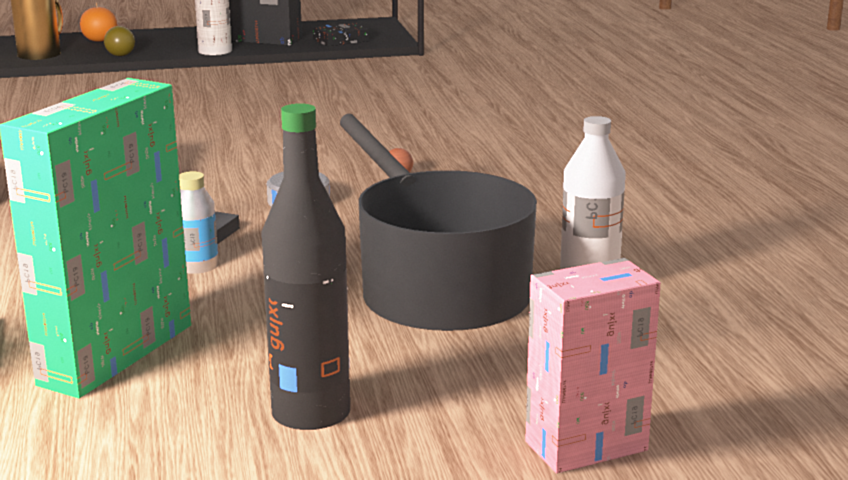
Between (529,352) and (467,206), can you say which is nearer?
(529,352)

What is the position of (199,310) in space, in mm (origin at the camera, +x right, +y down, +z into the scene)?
(-252, 79, 1427)

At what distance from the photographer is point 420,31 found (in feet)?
8.08

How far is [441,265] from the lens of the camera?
1.35m

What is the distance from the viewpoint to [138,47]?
2477mm

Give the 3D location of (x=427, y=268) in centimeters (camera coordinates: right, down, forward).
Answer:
(0.4, 3.0, 135.1)

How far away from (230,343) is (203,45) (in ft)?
3.91

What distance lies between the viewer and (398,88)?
226.7 cm

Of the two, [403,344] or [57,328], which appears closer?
[57,328]

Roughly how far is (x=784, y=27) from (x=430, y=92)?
0.90 meters

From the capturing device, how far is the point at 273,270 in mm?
1137

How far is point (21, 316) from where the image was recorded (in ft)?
4.64

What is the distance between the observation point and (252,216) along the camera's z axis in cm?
169.3

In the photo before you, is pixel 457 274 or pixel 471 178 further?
pixel 471 178

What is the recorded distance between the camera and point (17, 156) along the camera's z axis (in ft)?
3.83

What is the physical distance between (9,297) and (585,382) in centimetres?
71.8

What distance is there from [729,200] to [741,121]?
1.238 feet

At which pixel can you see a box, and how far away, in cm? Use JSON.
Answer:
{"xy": [98, 231], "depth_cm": 122.5}
